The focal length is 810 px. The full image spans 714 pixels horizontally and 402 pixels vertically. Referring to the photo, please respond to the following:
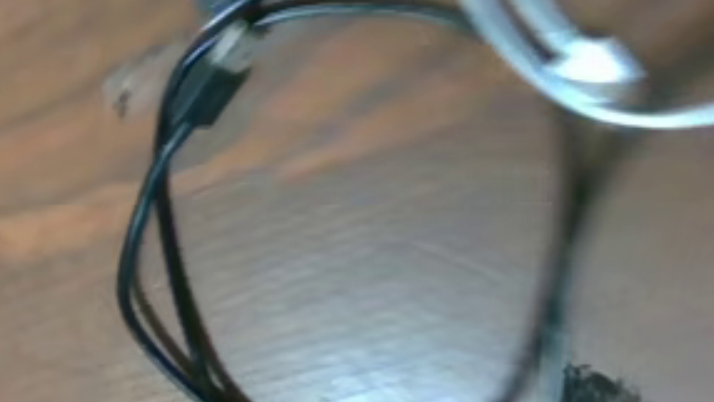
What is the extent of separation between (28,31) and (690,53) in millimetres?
196

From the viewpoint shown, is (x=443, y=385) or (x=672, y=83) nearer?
(x=672, y=83)

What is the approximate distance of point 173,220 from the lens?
0.829 feet

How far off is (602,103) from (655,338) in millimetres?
64

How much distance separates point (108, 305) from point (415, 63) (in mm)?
127

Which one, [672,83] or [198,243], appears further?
[198,243]

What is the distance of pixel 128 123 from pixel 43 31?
0.043 m

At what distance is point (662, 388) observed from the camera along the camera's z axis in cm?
22.9

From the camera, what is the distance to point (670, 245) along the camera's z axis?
0.223 meters

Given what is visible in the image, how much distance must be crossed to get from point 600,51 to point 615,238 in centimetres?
4.9

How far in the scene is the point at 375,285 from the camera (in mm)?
242

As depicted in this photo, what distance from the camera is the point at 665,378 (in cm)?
22.8

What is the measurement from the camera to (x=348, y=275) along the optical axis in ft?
0.798

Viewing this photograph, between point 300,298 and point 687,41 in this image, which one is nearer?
point 687,41

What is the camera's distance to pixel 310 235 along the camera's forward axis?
244mm

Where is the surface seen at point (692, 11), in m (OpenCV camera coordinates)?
(0.083, -0.048, 0.214)

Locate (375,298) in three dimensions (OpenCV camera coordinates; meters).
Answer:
(0.004, 0.028, 0.242)

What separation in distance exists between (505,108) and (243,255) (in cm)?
8.9

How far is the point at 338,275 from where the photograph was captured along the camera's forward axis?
24.4 cm

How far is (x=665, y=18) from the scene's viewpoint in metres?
0.215

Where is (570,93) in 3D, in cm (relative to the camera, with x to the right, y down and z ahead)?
(5.5, -2.9, 22.3)
